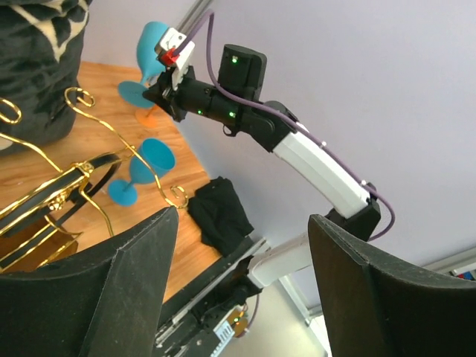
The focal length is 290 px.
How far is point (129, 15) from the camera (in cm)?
81.0
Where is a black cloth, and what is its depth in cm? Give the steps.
Position in the image: (216, 207)
Edges: (204, 185), (234, 249)
Span in the image = √((234 − 204)² + (249 − 185)²) = 71 px
Actual span ≈ 21.7 cm
Distance from the camera = focal length × actual span / span in the image = 290 × 21.7 / 71 = 88.6 cm
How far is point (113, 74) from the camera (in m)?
0.91
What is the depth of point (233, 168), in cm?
99.8
